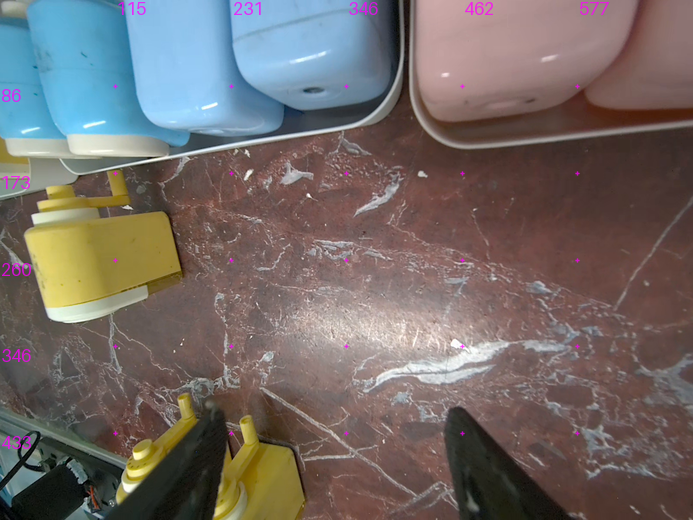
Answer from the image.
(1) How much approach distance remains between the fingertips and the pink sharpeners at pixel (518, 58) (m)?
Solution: about 0.031 m
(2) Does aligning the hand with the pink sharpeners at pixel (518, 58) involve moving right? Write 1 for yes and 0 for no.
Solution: 1
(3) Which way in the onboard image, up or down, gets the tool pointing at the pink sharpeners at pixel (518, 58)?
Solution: up
